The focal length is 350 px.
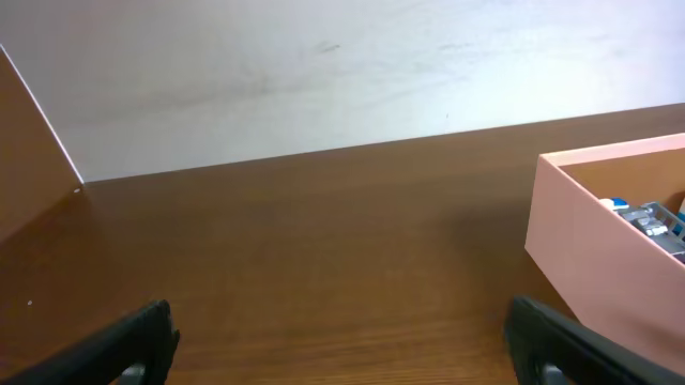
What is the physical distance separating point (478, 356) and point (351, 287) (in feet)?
0.41

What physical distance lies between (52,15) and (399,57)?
0.54 metres

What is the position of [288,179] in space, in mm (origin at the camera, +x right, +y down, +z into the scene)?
(-88, -23, 551)

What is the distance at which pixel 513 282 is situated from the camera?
0.31 m

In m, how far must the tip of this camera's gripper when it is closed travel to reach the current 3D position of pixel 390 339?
0.20

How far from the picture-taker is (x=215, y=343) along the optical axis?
297 millimetres

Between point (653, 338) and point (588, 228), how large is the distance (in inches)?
2.87

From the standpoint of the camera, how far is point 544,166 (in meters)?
0.28

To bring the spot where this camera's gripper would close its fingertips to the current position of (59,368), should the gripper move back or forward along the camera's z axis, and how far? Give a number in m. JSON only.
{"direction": "back", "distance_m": 0.035}

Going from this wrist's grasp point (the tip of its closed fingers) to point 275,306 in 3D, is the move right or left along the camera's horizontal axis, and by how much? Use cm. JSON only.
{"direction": "left", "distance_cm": 6.3}

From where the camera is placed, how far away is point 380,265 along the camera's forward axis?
35.1cm

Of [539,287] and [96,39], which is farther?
[96,39]

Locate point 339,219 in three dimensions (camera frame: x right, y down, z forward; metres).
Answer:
(-0.005, 0.033, 0.432)

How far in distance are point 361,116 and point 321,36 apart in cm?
14.2

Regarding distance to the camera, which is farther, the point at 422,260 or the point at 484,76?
the point at 484,76

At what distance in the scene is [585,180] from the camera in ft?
0.98

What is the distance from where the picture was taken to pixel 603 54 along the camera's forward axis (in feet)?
1.79

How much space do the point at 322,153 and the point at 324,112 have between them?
0.07 m

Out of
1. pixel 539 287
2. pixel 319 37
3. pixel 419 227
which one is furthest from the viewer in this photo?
pixel 319 37

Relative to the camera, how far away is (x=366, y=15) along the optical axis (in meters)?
0.52

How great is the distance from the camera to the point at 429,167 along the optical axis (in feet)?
1.69

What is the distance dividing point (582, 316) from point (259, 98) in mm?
525

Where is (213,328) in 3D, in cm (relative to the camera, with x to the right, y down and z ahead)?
(-11.8, 12.3, 31.3)

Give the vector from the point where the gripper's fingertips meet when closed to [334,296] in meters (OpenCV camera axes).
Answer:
(-0.008, 0.063, 0.229)

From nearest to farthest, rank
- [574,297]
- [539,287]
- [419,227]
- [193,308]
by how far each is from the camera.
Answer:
[574,297] < [539,287] < [193,308] < [419,227]

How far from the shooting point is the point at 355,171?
0.54m

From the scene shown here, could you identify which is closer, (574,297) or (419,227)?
(574,297)
